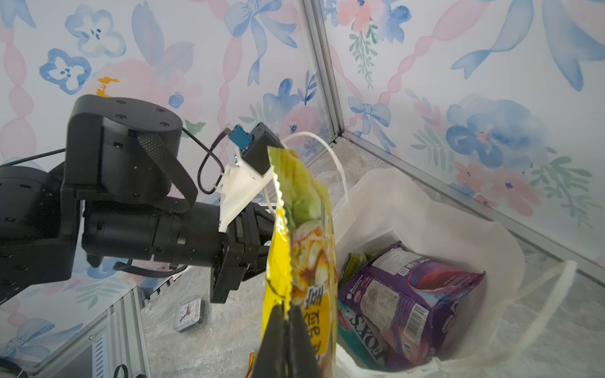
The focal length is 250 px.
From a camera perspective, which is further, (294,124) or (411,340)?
(294,124)

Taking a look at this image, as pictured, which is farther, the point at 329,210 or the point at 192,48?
the point at 192,48

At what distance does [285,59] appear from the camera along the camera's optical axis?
59.9cm

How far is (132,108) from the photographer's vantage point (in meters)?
0.178

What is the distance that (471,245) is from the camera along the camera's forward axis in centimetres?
28.9

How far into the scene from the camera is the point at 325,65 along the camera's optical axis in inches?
25.62

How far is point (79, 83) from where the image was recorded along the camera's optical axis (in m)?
0.380

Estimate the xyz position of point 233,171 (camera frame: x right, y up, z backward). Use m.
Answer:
(-0.063, 0.015, -0.220)

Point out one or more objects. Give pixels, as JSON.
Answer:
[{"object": "yellow snack packet", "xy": [308, 248]}]

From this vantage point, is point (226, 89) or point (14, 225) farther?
point (226, 89)

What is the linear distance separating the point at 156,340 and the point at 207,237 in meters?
0.495

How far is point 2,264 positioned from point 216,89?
45.8 cm

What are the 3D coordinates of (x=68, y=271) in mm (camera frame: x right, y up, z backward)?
(-170, -56, -172)

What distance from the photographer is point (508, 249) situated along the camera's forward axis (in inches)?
9.53

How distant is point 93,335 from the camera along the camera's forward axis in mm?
606

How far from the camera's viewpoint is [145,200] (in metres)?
0.185

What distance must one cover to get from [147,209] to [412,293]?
0.304m

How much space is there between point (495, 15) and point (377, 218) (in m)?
0.298
